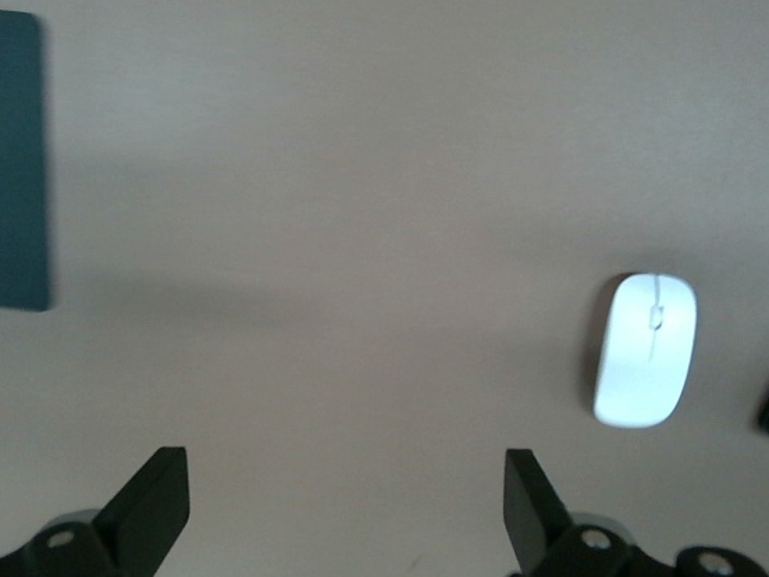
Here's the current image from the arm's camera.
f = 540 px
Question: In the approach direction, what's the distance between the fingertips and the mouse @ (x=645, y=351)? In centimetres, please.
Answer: 19.4 centimetres

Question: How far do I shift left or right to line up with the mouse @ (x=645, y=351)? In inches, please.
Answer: right by 7.4 inches

